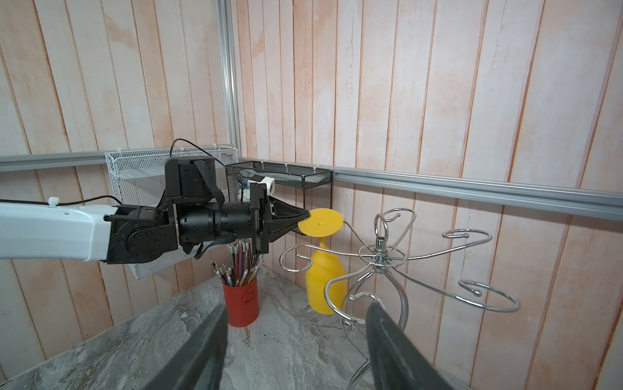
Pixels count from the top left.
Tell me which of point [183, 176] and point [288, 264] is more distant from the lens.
point [288, 264]
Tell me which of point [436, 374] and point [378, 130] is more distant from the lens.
point [378, 130]
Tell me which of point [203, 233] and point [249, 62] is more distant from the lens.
point [249, 62]
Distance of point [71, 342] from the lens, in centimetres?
Point [71, 342] sits about 58.9 centimeters away.
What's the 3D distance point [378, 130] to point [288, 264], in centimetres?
About 52.1 centimeters apart.
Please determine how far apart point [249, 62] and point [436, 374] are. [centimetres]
About 84.7 centimeters, straight-line.
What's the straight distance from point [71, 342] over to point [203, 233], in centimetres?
Estimated: 63.0 centimeters.
